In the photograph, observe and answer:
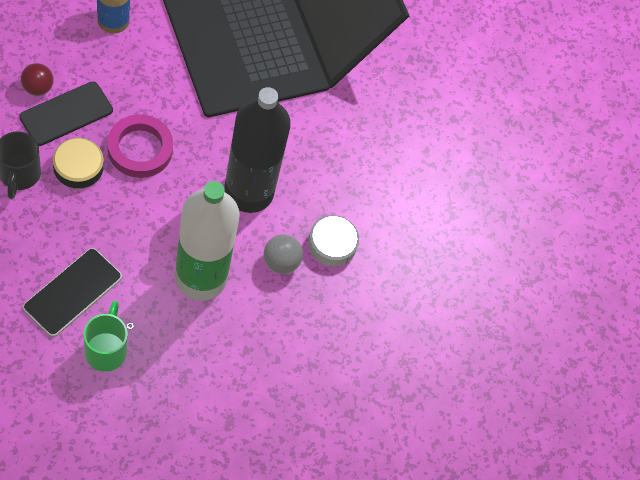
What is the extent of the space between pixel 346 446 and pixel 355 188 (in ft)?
1.550

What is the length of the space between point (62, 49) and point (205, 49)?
25.6cm

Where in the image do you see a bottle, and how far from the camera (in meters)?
(206, 242), 2.008 meters

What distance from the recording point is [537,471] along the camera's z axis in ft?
7.085

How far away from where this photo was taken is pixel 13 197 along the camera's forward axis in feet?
7.219

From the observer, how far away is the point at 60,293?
216.7 centimetres

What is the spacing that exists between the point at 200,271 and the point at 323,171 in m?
0.357

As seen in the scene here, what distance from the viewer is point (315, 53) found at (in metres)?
2.439

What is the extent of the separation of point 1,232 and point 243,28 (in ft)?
1.935

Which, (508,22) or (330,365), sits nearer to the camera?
(330,365)

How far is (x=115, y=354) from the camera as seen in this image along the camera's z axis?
81.60 inches

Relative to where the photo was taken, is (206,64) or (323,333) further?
(206,64)

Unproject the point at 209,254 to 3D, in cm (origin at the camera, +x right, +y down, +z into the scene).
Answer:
(-17.1, 2.2, 204.6)

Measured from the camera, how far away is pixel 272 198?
2.296 m

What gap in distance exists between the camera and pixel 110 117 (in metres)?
2.333

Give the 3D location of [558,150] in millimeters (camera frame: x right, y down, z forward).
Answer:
(438, -165, 2437)

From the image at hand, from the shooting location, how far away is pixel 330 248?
224.3cm

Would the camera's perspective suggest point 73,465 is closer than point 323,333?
Yes
